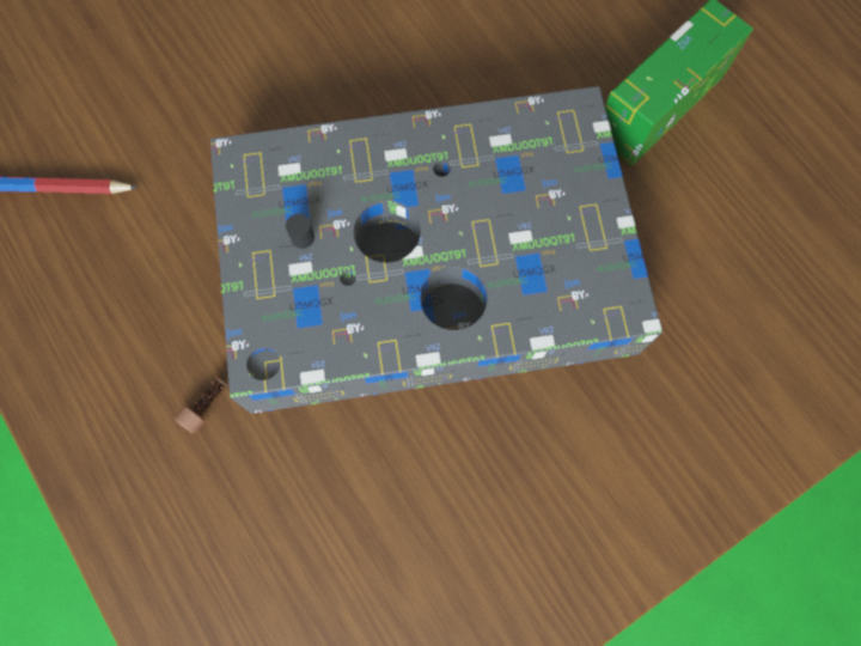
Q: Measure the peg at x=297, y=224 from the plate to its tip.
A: approximately 0.014 m
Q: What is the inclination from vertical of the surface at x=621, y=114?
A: approximately 0°
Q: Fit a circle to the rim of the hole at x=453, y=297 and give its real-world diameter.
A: approximately 0.031 m
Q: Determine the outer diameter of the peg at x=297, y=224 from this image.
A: approximately 0.011 m
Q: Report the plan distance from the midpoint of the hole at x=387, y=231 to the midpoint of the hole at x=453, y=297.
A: approximately 0.045 m
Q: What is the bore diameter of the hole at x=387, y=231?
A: approximately 0.032 m
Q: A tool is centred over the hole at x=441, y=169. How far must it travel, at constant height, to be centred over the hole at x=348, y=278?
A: approximately 0.071 m
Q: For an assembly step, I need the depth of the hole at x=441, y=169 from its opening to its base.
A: approximately 0.011 m
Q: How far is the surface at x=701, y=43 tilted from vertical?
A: approximately 90°
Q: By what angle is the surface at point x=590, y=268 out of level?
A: approximately 0°
